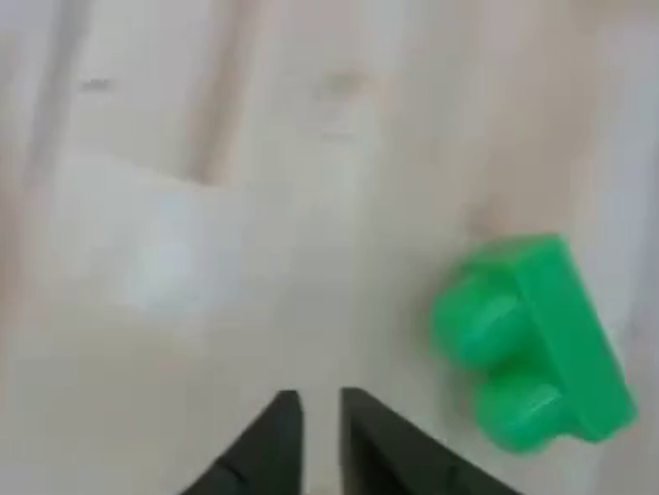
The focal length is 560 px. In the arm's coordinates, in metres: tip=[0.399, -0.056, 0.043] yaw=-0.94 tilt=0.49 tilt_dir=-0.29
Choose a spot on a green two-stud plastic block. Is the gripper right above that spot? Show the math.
Green two-stud plastic block: pixel (517, 331)
Going straight down, the gripper lands at: (234, 369)
Offset right in the image ≈ 0.078 m
Offset up in the image ≈ 0.010 m
Image right, in the arm's axes = (cos(yaw), sin(yaw)) = (cos(-0.94), sin(-0.94)) = (0.590, -0.808)
Image up, in the arm's axes = (-sin(yaw), cos(yaw)) = (0.808, 0.590)
Move = offset right × image right + offset up × image up = 0.078 × (0.590, -0.808) + 0.010 × (0.808, 0.590) = (0.054, -0.057) m
Target = tip + move = (0.399, -0.056) + (0.054, -0.057) = (0.453, -0.113) m
Length of the move = √(0.054² + (-0.057)²) = 0.079 m
Lined up (within 0.02 m)? 0.079 ≥ 0.02, so no
